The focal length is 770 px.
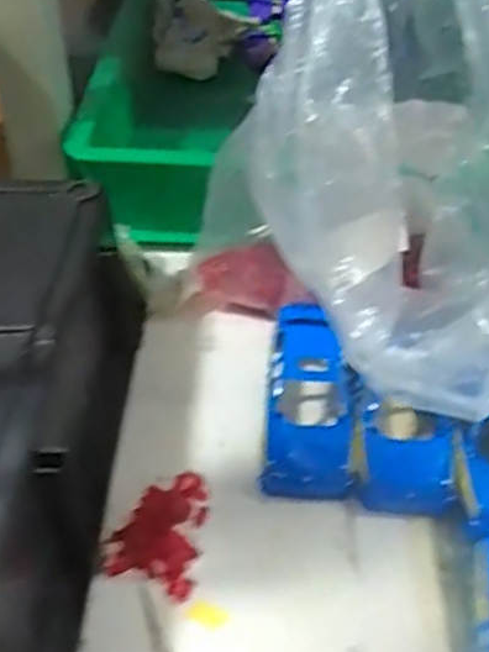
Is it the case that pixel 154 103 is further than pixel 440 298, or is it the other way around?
pixel 154 103

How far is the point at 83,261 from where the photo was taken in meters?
0.433

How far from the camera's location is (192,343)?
505 mm

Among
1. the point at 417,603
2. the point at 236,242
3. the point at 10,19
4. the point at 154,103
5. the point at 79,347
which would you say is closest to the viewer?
the point at 417,603

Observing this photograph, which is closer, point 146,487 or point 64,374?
point 64,374

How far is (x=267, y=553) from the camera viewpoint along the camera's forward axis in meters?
0.399

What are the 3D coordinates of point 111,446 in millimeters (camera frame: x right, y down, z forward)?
(-73, 66, 433)

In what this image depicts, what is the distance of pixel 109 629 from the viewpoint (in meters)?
0.370

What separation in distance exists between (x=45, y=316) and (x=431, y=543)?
0.229 meters

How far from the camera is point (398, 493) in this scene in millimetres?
414

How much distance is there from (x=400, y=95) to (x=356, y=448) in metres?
0.212

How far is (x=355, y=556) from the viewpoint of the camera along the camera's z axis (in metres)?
0.395

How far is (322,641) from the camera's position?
1.191 ft

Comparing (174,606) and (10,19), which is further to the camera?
(10,19)

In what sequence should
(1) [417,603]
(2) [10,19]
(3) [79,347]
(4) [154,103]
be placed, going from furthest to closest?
(4) [154,103] > (2) [10,19] > (3) [79,347] > (1) [417,603]

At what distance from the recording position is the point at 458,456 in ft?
1.367

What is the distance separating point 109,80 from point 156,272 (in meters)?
0.165

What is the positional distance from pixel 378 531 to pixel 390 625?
5.0 cm

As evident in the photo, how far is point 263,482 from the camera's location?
0.424 metres

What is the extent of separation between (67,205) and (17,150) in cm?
14.0

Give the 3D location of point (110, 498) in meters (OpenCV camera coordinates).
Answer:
(-0.070, 0.090, 0.411)

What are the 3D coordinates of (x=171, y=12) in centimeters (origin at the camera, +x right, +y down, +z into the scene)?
(-8.1, -34.4, 82.7)

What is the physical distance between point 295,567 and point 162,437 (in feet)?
0.350
